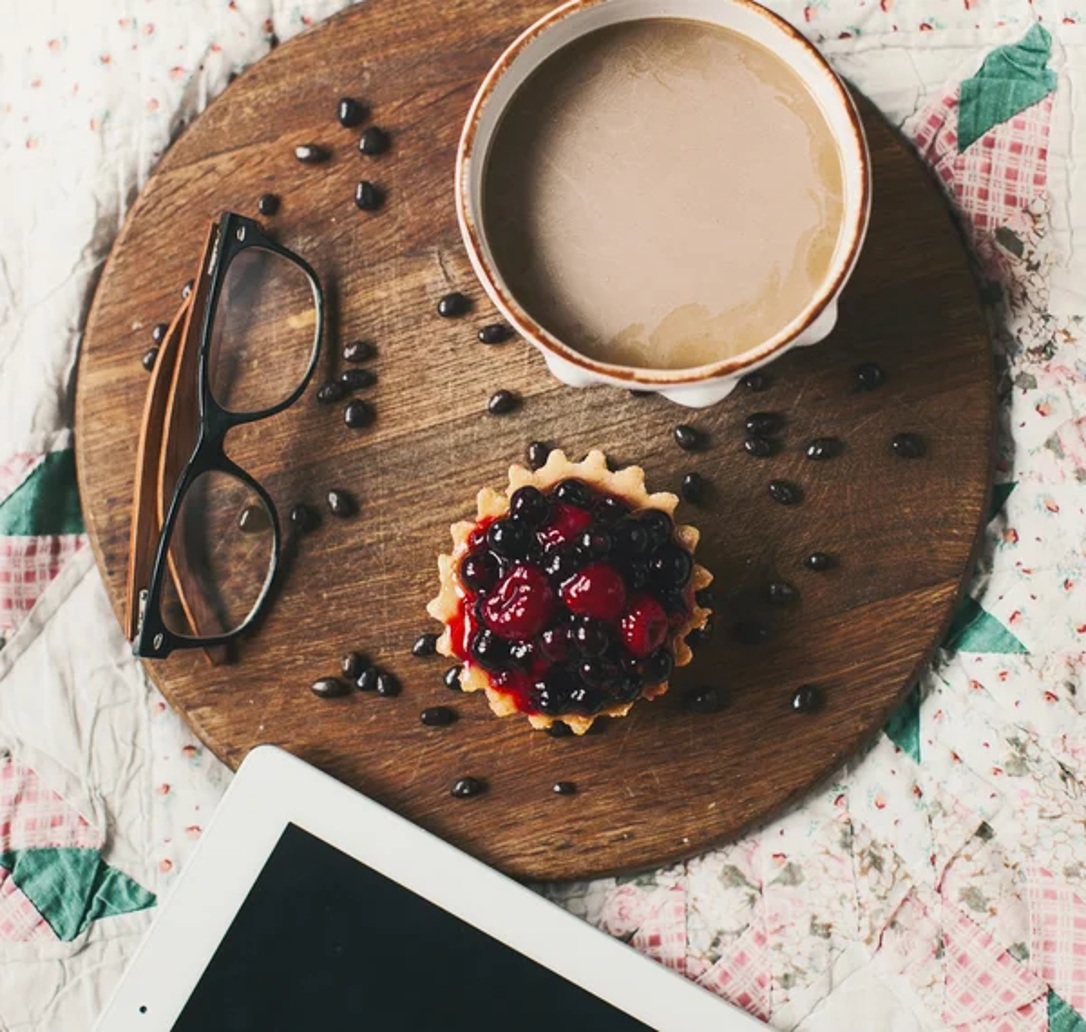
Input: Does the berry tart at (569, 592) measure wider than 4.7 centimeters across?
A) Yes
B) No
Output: A) Yes
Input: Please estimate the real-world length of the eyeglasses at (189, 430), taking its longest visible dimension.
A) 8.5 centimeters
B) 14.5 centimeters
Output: B) 14.5 centimeters
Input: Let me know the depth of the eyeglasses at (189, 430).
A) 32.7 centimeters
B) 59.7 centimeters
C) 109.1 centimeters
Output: B) 59.7 centimeters
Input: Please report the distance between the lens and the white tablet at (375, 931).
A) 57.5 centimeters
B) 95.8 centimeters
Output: A) 57.5 centimeters
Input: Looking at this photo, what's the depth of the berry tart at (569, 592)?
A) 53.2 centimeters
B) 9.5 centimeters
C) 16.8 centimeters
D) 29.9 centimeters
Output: A) 53.2 centimeters
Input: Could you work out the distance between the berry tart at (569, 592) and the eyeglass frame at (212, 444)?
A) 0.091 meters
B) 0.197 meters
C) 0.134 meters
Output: C) 0.134 meters
